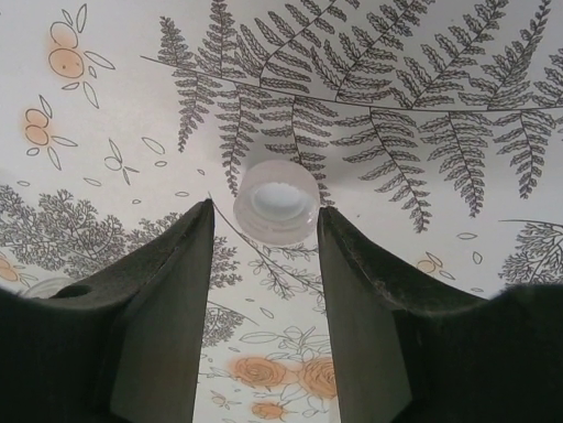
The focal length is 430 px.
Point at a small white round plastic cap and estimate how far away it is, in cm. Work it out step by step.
Position in the image: (276, 205)
Opposite edges: (271, 243), (283, 161)
Size in the image = sqrt((283 - 271)**2 + (243 - 161)**2) = 83 px
Actual size ~ 3.1 cm
Distance = focal length * actual size / size in the image = 430 * 3.1 / 83 = 16.1 cm
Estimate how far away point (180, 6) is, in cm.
13.3
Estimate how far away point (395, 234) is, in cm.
16.8
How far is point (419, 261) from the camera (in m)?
0.17
